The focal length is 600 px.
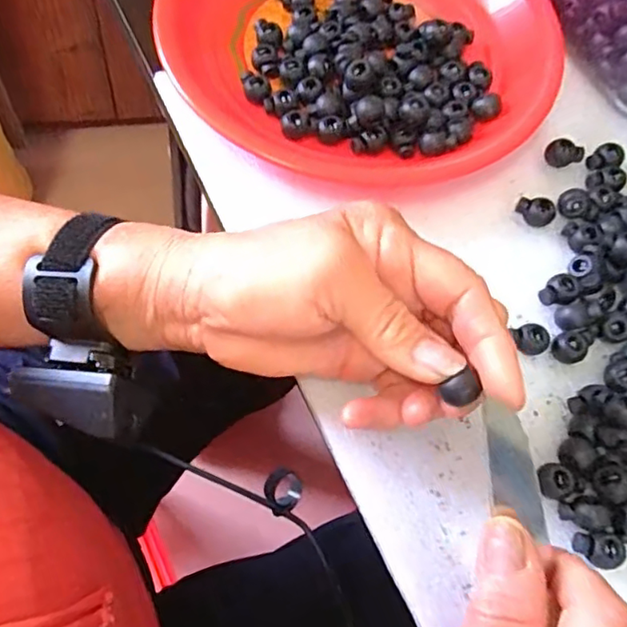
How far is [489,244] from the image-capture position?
337 millimetres

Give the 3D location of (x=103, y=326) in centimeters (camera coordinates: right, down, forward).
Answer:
(-9.8, 0.6, 26.6)

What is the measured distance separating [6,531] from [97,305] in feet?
0.329

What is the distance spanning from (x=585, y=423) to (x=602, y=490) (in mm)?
31

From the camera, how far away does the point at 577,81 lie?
0.393m

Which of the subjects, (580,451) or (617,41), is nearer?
(580,451)

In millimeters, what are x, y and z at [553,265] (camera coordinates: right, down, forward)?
(122, -24, 332)

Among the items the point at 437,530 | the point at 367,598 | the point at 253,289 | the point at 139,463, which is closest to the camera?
the point at 253,289

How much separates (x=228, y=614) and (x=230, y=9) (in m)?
0.407

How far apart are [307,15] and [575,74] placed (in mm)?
167

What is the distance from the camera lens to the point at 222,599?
1.409ft

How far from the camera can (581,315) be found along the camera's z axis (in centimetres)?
31.2

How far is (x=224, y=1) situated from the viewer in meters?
0.367

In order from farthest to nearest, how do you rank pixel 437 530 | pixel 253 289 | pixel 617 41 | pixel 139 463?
pixel 139 463
pixel 617 41
pixel 437 530
pixel 253 289

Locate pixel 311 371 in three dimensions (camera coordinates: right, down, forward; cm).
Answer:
(-0.3, 2.6, 26.8)

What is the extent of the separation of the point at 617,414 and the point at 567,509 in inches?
1.86

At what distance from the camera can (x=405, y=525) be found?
0.266 metres

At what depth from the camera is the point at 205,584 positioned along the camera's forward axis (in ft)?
1.449

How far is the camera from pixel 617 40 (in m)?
0.369

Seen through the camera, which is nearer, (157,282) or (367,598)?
(157,282)

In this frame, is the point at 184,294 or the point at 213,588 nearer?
the point at 184,294

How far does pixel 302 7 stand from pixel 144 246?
201 mm

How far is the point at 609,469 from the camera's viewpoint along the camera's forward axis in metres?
0.273
